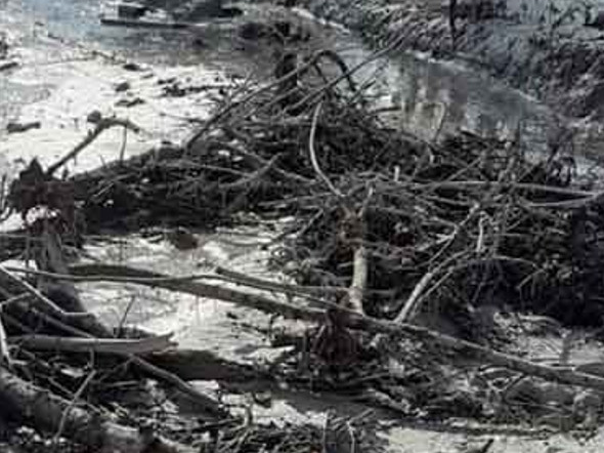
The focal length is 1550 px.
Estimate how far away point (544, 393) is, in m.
6.012
